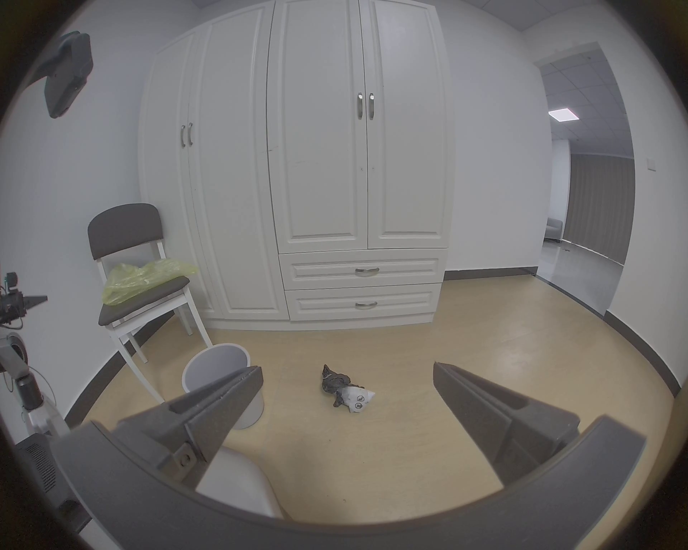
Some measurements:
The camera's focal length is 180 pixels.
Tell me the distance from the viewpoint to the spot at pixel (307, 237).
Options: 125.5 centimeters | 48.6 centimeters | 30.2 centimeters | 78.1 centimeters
78.1 centimeters
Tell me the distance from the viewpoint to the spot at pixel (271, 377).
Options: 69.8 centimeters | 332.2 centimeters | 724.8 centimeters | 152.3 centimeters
69.8 centimeters
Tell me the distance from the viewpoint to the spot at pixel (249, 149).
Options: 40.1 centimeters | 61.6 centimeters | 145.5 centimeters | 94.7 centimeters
61.6 centimeters
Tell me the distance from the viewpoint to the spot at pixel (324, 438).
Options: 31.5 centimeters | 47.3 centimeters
47.3 centimeters
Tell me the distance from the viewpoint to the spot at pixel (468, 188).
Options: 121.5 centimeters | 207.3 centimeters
121.5 centimeters
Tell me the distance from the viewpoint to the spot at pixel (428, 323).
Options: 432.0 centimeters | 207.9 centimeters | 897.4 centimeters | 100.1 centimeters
100.1 centimeters
